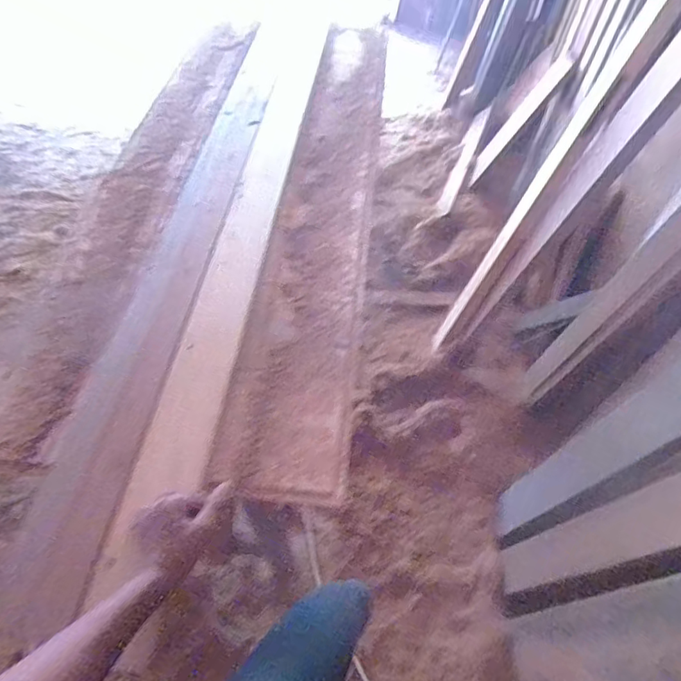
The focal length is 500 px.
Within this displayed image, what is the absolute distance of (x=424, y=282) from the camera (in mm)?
1768

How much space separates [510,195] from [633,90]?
2.858ft

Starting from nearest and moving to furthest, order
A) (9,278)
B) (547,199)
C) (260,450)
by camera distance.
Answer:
(260,450) → (547,199) → (9,278)

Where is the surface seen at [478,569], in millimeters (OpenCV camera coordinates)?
(336, 557, 1223)

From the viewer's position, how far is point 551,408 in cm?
135.9

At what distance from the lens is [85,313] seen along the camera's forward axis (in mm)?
867

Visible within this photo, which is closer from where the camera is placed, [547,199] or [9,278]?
[547,199]

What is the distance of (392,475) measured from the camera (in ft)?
4.62

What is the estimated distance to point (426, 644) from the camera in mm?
1182

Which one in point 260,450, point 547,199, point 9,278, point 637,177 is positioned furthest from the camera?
point 9,278

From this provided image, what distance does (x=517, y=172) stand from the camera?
1779 mm

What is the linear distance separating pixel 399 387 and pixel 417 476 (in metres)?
0.26

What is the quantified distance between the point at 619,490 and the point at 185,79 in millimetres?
1271

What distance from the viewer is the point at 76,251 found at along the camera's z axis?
0.93 metres

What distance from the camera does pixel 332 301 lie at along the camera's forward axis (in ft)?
2.98

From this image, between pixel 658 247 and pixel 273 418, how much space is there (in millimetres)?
844

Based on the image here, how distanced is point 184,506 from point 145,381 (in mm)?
240

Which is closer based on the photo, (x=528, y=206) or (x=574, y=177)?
(x=574, y=177)

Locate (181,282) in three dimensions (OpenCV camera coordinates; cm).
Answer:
(-28.0, -10.2, 88.5)

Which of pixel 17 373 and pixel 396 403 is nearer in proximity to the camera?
pixel 17 373

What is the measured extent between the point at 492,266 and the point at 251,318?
2.423ft

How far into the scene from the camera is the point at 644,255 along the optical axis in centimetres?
107.7

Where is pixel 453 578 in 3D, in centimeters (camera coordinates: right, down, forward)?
(27.7, 58.3, 123.2)
